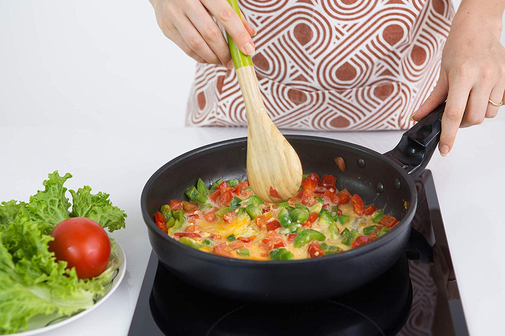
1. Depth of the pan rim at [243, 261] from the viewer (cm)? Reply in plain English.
The pan rim at [243, 261] sits 72.3cm from the camera.
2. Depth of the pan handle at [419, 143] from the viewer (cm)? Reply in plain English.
The pan handle at [419, 143] sits 93.1cm from the camera.
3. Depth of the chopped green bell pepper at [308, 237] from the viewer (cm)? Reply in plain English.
The chopped green bell pepper at [308, 237] sits 83.3cm from the camera.
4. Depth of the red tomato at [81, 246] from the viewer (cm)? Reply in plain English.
The red tomato at [81, 246] sits 76.6cm from the camera.
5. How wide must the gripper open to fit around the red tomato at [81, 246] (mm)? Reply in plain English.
Measured across, the red tomato at [81, 246] comes to 63mm.
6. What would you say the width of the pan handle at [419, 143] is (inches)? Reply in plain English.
To grasp the pan handle at [419, 143], the gripper must open about 1.6in.
